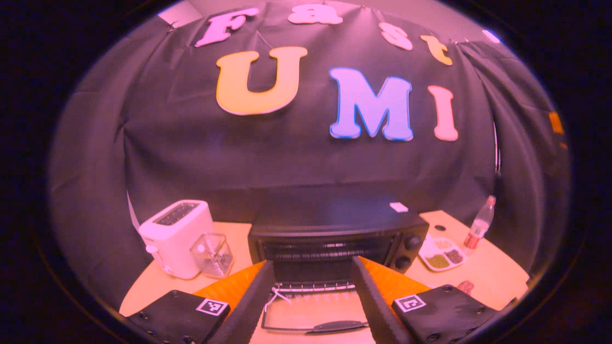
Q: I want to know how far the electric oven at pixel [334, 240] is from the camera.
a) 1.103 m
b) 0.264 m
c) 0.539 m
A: b) 0.264 m
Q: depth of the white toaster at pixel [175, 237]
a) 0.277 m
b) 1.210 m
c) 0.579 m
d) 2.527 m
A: a) 0.277 m
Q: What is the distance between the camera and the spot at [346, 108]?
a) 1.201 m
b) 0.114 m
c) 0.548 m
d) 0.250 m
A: c) 0.548 m
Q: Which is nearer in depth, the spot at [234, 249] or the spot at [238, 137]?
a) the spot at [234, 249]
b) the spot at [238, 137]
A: a) the spot at [234, 249]
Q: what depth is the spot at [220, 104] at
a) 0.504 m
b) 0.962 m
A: a) 0.504 m
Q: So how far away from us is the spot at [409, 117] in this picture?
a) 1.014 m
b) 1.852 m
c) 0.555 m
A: c) 0.555 m
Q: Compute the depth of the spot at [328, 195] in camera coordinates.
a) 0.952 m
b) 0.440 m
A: b) 0.440 m
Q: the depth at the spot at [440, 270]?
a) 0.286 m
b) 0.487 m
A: a) 0.286 m
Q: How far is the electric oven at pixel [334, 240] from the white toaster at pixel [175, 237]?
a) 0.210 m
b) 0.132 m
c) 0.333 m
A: c) 0.333 m
